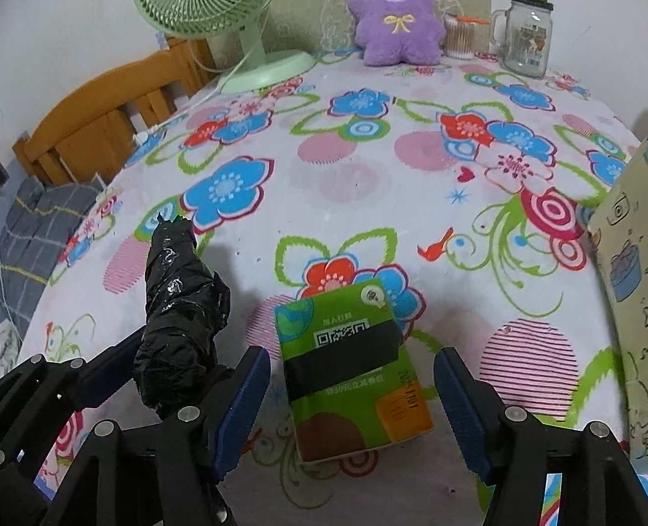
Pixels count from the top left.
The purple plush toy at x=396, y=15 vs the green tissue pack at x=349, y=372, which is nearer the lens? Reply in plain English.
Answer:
Between the purple plush toy at x=396, y=15 and the green tissue pack at x=349, y=372, the one that comes first in depth is the green tissue pack.
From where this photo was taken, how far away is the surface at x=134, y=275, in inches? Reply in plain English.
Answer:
Along the camera's viewing axis, the surface at x=134, y=275 is 8 inches out.
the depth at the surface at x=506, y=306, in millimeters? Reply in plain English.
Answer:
The camera is separated from the surface at x=506, y=306 by 141 millimeters.
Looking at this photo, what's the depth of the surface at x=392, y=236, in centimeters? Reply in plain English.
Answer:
The camera is separated from the surface at x=392, y=236 by 18 centimeters.
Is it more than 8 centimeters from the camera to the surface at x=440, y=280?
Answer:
Yep
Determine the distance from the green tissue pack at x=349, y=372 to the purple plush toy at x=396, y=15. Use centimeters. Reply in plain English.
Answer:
A straight line from the green tissue pack at x=349, y=372 to the purple plush toy at x=396, y=15 would be 47 centimeters long.
